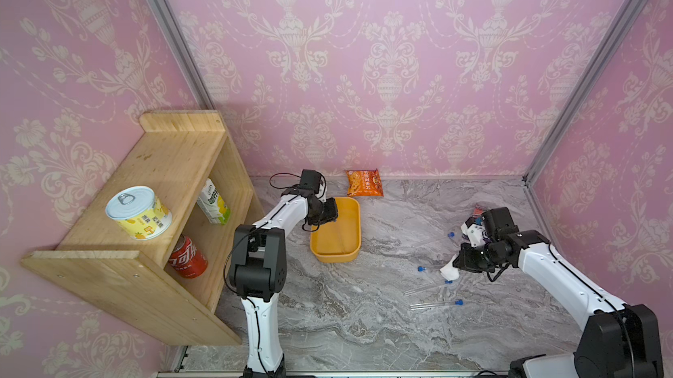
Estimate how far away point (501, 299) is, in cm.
90.9
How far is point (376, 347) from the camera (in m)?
0.82
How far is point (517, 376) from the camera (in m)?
0.66
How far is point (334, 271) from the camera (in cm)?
96.9
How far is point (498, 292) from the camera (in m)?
0.92
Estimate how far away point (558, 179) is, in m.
1.09
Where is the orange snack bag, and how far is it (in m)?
(360, 182), 1.162 m
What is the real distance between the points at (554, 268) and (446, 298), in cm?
42.3
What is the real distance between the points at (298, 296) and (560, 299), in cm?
68.9
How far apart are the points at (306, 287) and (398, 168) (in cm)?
59.3
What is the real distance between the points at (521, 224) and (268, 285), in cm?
91.1
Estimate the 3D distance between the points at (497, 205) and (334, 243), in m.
0.63
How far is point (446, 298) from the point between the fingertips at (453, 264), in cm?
12.2
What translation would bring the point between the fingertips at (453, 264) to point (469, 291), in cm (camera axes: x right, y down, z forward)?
6.8, 9.5, 6.4
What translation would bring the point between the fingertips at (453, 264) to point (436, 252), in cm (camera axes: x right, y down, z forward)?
-1.4, -1.1, 15.3
